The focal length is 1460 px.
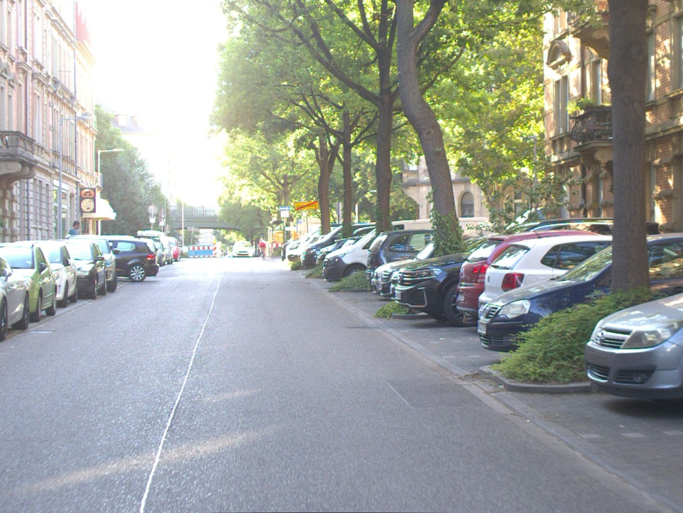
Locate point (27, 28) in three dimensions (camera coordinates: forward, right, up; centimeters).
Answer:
(5914, -1276, 918)

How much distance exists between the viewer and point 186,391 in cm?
1446

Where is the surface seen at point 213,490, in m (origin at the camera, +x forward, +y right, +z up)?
(8.91, -0.78, -1.42)

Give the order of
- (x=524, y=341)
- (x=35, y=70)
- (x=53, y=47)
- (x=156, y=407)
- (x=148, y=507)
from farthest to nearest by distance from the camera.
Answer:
(x=53, y=47) → (x=35, y=70) → (x=524, y=341) → (x=156, y=407) → (x=148, y=507)

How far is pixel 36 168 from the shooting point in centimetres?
5431

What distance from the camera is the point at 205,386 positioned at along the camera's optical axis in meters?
14.9

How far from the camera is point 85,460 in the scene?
10155 millimetres

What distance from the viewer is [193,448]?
35.4 feet

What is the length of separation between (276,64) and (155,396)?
34.3m

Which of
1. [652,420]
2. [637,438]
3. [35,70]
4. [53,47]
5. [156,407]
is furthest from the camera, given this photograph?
[53,47]

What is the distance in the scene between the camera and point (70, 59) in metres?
73.8

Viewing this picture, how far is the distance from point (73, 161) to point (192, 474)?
217 ft

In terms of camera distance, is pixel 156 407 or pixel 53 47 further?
pixel 53 47

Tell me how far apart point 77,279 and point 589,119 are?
17102 mm

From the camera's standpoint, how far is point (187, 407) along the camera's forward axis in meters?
13.1

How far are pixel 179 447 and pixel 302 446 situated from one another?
2.99 ft

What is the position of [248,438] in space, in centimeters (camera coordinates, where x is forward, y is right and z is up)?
(1126, -72, -139)

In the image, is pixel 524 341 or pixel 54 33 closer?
pixel 524 341

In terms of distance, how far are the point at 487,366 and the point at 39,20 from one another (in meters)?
48.9

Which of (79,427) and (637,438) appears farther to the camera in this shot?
(79,427)

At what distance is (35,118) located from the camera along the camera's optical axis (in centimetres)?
6186

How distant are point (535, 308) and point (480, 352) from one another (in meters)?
2.92

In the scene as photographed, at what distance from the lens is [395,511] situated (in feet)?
27.5
